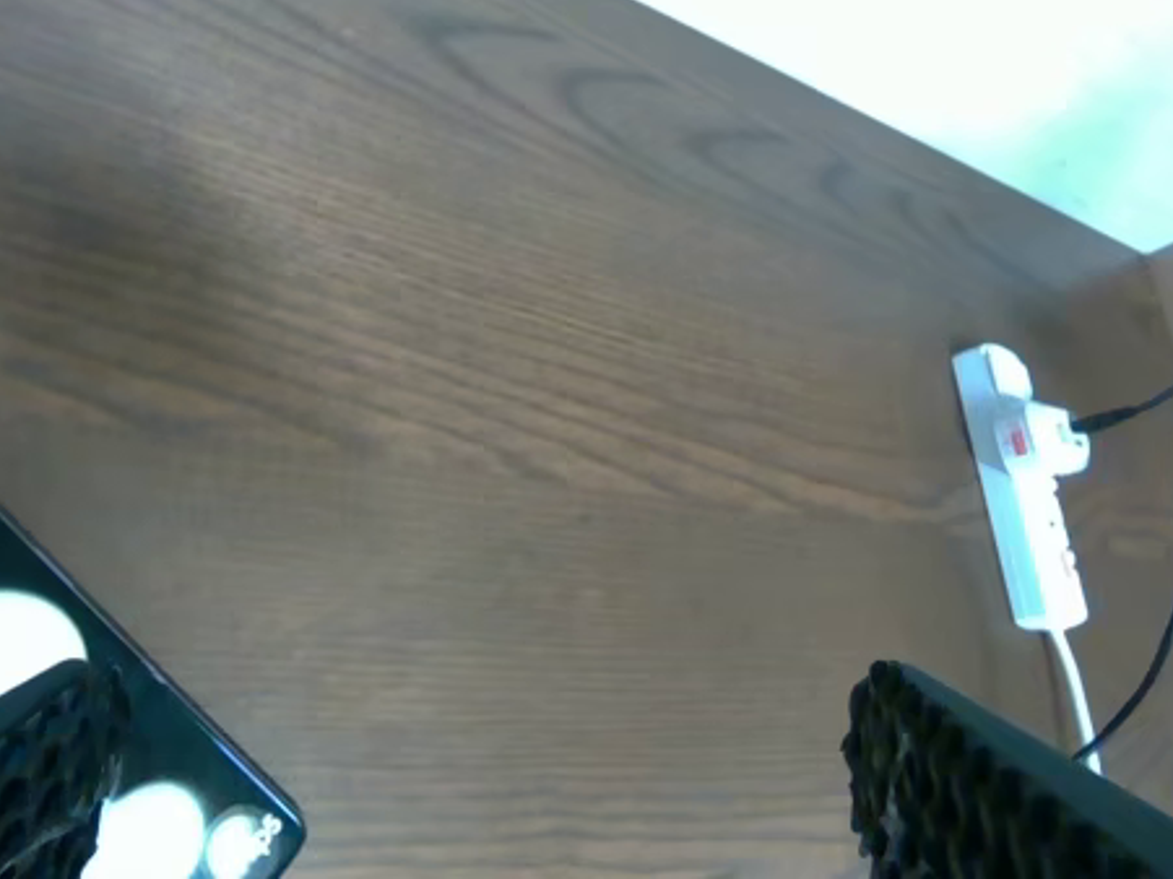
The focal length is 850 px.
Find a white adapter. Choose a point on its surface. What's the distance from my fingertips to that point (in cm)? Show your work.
Where the fingertips would meet: pixel (482, 710), depth ≈ 9.5 cm
White adapter: pixel (1031, 448), depth ≈ 56.6 cm
Ahead = object depth − fingertip depth = 56.6 − 9.5 = 47.1 cm
Right of the fingertips ≈ 36.5 cm
Down from the fingertips ≈ -0.9 cm
Straight-line distance = √(ahead² + right² + down²) = √(47.1² + 36.5² + (-0.9)²) = 59.6 cm
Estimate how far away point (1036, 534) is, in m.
0.58
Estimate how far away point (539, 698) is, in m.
0.37
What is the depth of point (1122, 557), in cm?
68.4
